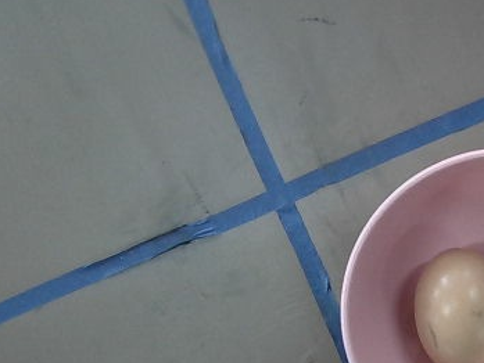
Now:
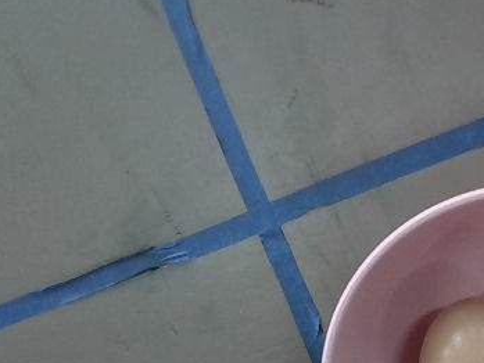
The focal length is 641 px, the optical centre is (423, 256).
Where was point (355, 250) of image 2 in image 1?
[357, 219]
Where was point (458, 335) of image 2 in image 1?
[445, 278]
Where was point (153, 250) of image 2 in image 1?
[185, 227]
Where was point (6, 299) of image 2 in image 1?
[54, 276]
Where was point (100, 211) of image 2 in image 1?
[139, 196]
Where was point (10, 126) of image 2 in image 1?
[60, 127]
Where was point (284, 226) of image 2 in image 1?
[298, 202]
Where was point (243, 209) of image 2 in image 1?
[263, 190]
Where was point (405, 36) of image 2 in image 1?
[393, 46]
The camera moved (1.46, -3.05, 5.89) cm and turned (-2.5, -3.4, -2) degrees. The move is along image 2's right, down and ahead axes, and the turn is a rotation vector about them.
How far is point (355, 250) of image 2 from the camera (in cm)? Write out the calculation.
In image 1: (357, 219)
Lens distortion: small
With the camera's turn undone = (357, 219) rotated by (2.5, 3.4, 2) degrees = (397, 189)
Shift in y = 189 - 250 = -61 px
Pixels from centre = 189 - 256 = -67 px
Depth = (focal length * move down - pixels from centre * move ahead) / shift = (641 * (-3.05) - (-67) * 5.89) / (-61) = (-1955.05 - (-394.63)) / (-61) = -1560.42 / (-61) = 25.6 cm
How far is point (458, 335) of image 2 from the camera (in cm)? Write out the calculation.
In image 1: (445, 278)
Lens distortion: small
With the camera's turn undone = (445, 278) rotated by (2.5, 3.4, 2) degrees = (483, 251)
Shift in y = 251 - 335 = -84 px
Pixels from centre = 251 - 256 = -5 px
Depth = (focal length * move down - pixels from centre * move ahead) / shift = (641 * (-3.05) - (-5) * 5.89) / (-84) = (-1955.05 - (-29.45)) / (-84) = -1925.6 / (-84) = 22.9 cm
